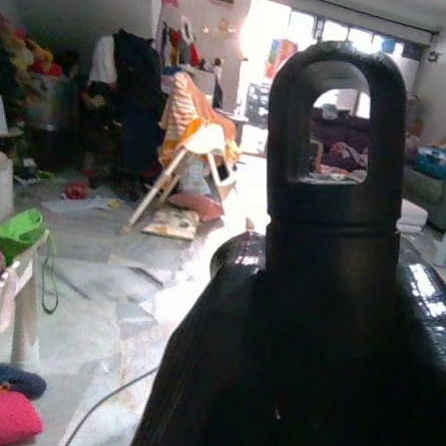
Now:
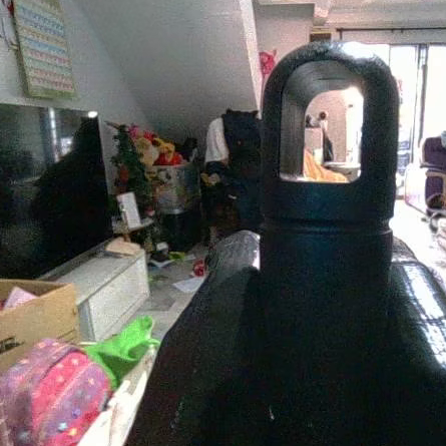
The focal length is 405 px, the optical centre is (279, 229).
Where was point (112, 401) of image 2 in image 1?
[5, 274]
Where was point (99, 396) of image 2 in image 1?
out of view
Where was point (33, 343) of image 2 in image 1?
out of view
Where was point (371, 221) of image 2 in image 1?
on the gripper
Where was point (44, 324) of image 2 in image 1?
out of view
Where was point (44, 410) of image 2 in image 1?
out of view
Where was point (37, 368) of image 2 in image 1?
out of view
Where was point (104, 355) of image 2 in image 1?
out of view
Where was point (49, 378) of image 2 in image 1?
out of view
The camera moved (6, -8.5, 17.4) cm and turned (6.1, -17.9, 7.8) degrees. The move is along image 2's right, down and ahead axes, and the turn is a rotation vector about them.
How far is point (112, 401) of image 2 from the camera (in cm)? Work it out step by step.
Same point in image 1: (5, 274)
Lens distortion: small
Without the rotation = (5, 274) rotated by (-6.1, 17.9, -7.8) degrees = (168, 334)
Disparity in y = 334 - 401 = -67 px
Pixels from centre = 334 - 229 = 105 px
Depth = (focal length × move down - pixels from centre × move ahead) / disparity = (405 × (-8.5) - 105 × 17.4) / (-67) = (-3442.5 - 1827) / (-67) = -5269.5 / (-67) = 78.6 cm
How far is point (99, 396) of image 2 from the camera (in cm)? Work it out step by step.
Same point in image 1: out of view, so can't triangulate
Estimated depth ≈ 76.6 cm
